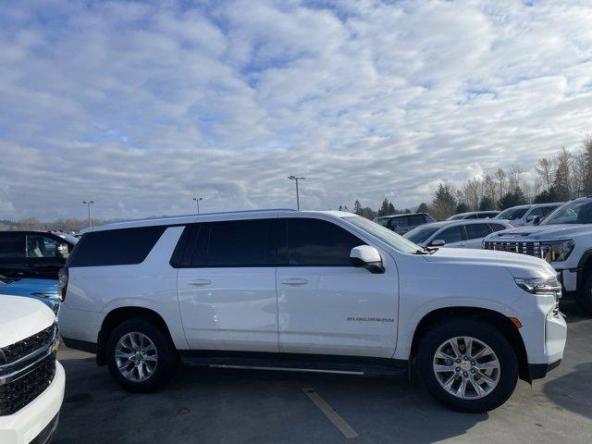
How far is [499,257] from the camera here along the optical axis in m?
4.89

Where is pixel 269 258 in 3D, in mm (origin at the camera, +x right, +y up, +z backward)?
(-280, -388, -5145)

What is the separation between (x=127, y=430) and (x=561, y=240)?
23.1 ft

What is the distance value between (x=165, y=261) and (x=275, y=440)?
2.36m

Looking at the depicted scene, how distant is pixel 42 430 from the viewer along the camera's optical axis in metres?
3.20

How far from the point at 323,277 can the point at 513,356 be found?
1.88 m

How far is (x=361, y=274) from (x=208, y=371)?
2709mm

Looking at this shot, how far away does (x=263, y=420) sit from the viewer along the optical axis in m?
4.57

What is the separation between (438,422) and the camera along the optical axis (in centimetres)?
434

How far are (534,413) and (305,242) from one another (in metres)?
2.68

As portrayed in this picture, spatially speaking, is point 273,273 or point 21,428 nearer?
point 21,428

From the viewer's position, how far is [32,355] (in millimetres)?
3273

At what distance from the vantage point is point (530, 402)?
4719 millimetres

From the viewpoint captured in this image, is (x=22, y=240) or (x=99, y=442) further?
(x=22, y=240)

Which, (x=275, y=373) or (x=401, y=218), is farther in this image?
(x=401, y=218)

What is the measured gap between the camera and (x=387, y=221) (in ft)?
81.6

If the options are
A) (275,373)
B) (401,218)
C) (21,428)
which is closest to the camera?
(21,428)

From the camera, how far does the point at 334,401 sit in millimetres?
4914

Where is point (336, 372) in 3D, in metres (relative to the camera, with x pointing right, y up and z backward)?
(0.39, -1.46, -4.71)

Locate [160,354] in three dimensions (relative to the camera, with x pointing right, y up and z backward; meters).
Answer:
(-1.50, -1.47, -5.36)

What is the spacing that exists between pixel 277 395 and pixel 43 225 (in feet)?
81.6

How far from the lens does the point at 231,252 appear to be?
5312mm

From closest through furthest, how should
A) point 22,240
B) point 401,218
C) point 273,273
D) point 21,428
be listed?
point 21,428 → point 273,273 → point 22,240 → point 401,218
